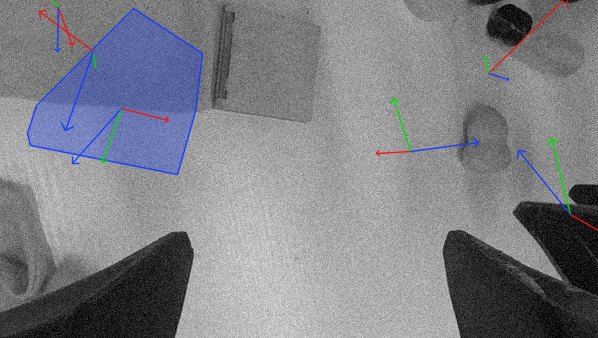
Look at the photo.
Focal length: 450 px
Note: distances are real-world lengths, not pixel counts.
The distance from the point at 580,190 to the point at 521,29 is 142mm.
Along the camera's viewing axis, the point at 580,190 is 354mm out.
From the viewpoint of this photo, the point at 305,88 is 309mm away.
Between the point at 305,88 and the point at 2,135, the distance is 180mm.
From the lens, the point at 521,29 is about 362mm away.
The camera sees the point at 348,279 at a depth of 341mm.
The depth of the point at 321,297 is 332mm.
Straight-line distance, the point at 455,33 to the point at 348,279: 222mm.
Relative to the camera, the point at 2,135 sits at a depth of 250mm.
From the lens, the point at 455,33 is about 371mm away.
